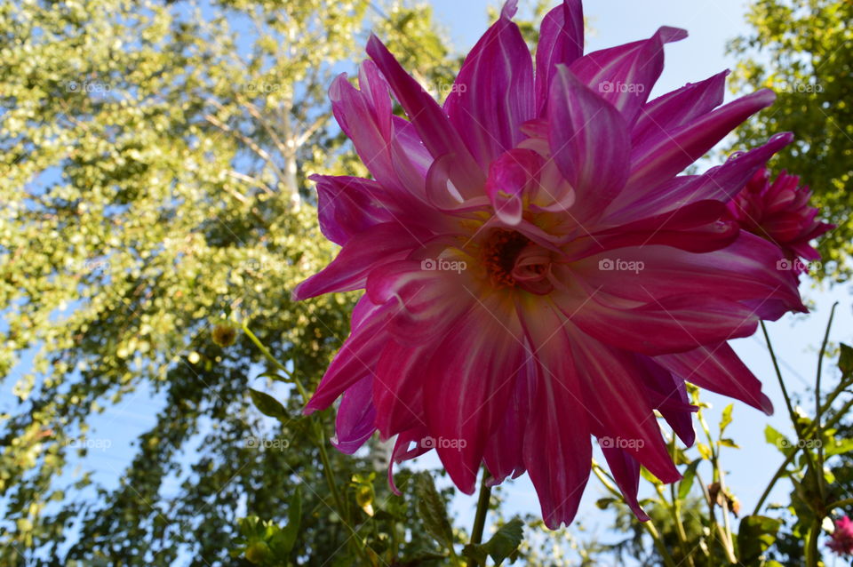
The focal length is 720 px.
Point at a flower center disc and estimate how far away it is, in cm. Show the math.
Position in the image: (503, 255)
Edges: (497, 286), (507, 230)
Apparent size = √((507 - 497)² + (286 - 230)²) = 57 px
Actual size ≈ 2.3 cm
Distance from the camera = focal length × actual size / apparent size = 720 × 2.3 / 57 = 29.1 cm
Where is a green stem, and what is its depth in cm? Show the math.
Position in the image: (818, 408)
Edges: (820, 499), (836, 301)
Apparent size = √((836 - 820)² + (499 - 301)²) = 199 px
Actual size ≈ 9.2 cm
Distance from the camera = focal length × actual size / apparent size = 720 × 9.2 / 199 = 33.3 cm
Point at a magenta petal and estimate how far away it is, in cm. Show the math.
Position in the image: (664, 322)
Edges: (571, 320), (756, 322)
Apparent size = √((756 - 571)² + (322 - 320)²) = 185 px
Actual size ≈ 6.4 cm
Distance from the camera = focal length × actual size / apparent size = 720 × 6.4 / 185 = 24.9 cm
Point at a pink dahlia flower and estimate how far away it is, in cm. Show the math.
Position in the image: (780, 216)
Edges: (749, 180), (818, 259)
Apparent size = √((818 - 749)² + (259 - 180)²) = 105 px
Actual size ≈ 5.7 cm
Distance from the camera = focal length × actual size / apparent size = 720 × 5.7 / 105 = 39.1 cm
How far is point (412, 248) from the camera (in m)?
0.28
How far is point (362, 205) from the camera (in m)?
0.28
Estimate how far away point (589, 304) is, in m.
0.27
